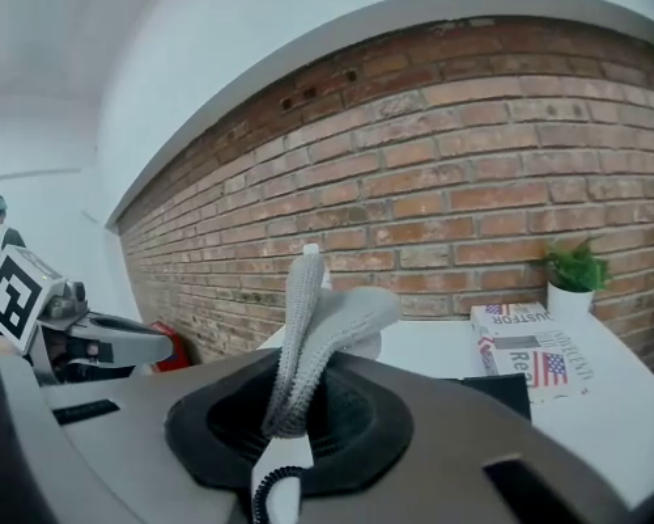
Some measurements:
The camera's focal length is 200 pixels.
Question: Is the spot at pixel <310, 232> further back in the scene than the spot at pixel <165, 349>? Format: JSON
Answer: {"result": true}

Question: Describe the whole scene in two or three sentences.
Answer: A wide-angle view shows a robotic gripper in the foreground, with pale textured fabric in front of a dark, roughly octagonal piece. Behind it, a white table holds a potted green plant and a box or book with an American flag printed on it, against a curved-looking brick wall. At the left is another piece of robotic equipment with a black-and-white square marker, near a red object.

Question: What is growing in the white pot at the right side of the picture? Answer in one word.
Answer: Plant

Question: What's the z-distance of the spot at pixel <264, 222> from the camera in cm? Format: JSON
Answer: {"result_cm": 59.6}

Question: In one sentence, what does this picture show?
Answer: A fisheye view from a robot's gripper shows light textured fabric at its centre, with a white table, a potted plant and a brick wall behind.

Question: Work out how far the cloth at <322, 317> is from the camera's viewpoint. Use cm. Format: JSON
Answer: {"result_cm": 10.5}

